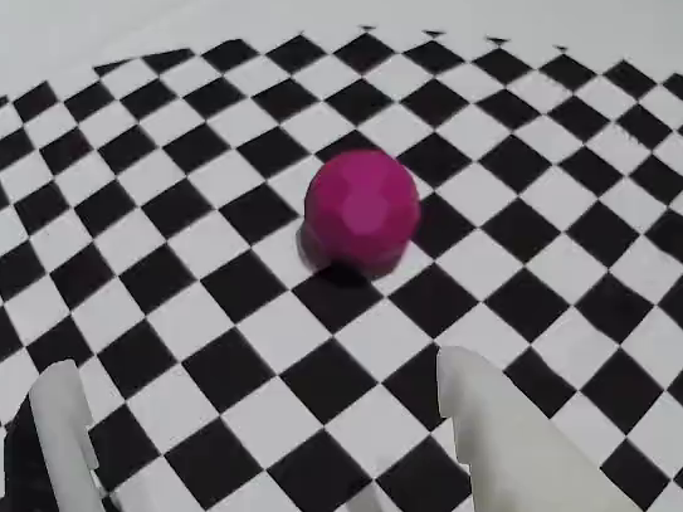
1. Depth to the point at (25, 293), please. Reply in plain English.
About 209 mm from the camera.
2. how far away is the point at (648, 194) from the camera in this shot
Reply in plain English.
That's 225 mm.
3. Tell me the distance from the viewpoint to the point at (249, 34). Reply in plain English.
Around 284 mm.
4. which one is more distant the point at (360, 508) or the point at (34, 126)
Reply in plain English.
The point at (34, 126), I'd say.
